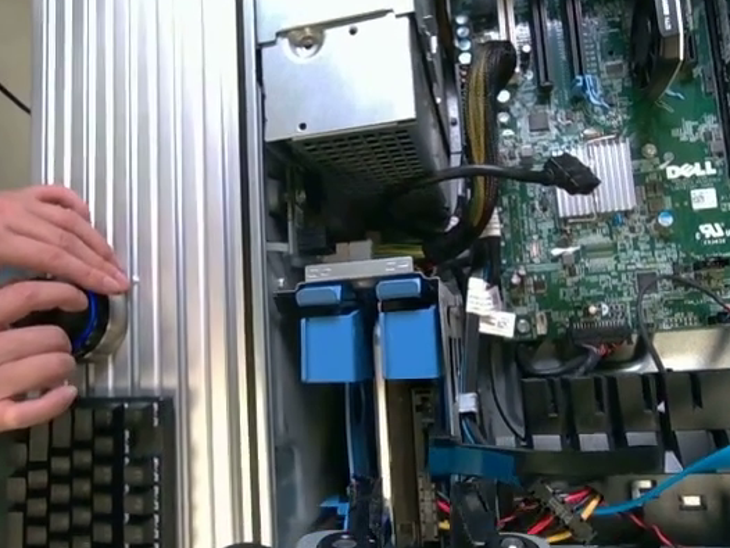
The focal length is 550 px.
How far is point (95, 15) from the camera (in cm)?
46.3
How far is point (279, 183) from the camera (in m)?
0.24
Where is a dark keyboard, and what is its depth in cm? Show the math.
Position in the image: (92, 490)
Endpoints: (10, 510), (175, 510)
Apparent span = 175 - 10 = 165 px
Real span: about 12.2 cm
Depth = focal length * real span / apparent span = 550 * 12.2 / 165 = 40.7 cm
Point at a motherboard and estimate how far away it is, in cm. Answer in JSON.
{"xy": [700, 154], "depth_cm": 32.1}
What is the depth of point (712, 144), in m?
0.32
